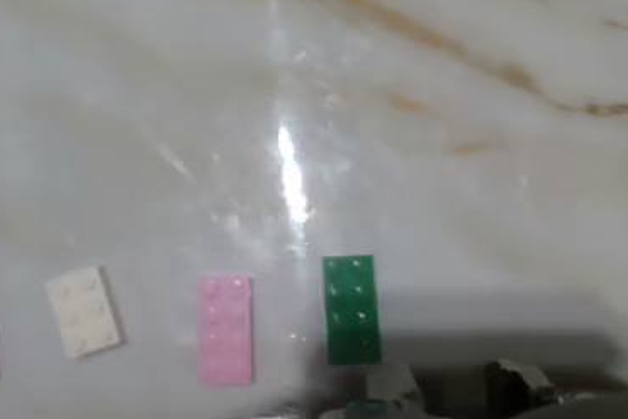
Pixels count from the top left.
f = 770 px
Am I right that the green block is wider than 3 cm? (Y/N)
N
